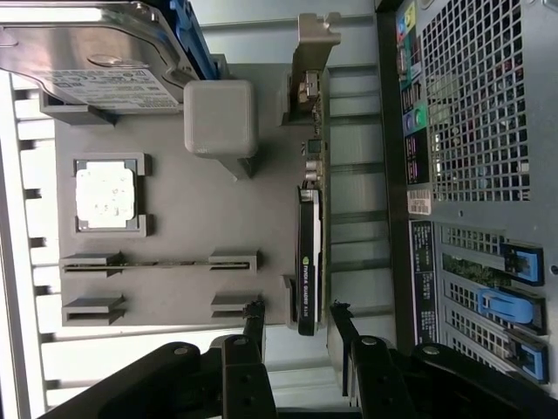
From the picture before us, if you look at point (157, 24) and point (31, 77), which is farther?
point (31, 77)

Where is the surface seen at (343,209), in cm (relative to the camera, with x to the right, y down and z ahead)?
(5.4, -0.3, 28.3)

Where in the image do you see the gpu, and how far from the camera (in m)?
(309, 245), 0.202 m

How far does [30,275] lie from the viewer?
28.1 centimetres

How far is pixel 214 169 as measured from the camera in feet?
0.897

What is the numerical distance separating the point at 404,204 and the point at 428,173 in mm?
42

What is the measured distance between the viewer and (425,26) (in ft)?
0.705

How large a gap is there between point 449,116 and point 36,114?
30.8 cm

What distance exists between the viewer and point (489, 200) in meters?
0.167

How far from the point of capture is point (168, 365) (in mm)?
91

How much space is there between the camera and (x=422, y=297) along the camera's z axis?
10.58 inches

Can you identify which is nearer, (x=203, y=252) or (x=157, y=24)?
(x=157, y=24)

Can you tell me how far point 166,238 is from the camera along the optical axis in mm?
274

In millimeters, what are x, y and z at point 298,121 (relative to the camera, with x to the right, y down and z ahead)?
(16, -72, 268)

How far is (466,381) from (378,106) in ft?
0.771

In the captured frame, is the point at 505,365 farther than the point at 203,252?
No

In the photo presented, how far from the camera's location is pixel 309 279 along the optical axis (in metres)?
0.204

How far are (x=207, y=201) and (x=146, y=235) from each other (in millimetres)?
53

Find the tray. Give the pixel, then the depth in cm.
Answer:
(174, 218), 27.4 cm
